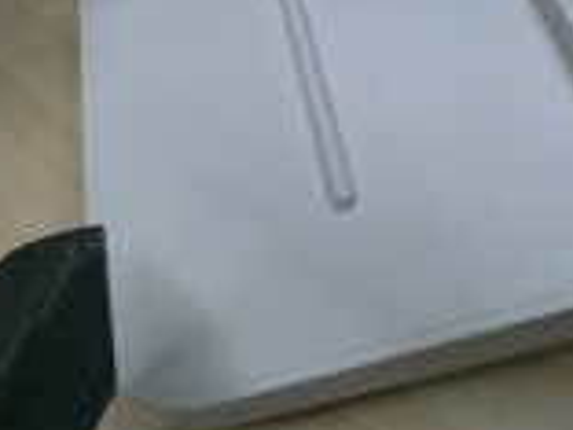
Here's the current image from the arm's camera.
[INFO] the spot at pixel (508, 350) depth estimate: 0.110 metres
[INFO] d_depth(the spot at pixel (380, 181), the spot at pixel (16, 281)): 0.041 metres
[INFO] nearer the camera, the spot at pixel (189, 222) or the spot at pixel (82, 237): the spot at pixel (82, 237)
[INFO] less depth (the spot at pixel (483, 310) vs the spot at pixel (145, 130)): the spot at pixel (483, 310)
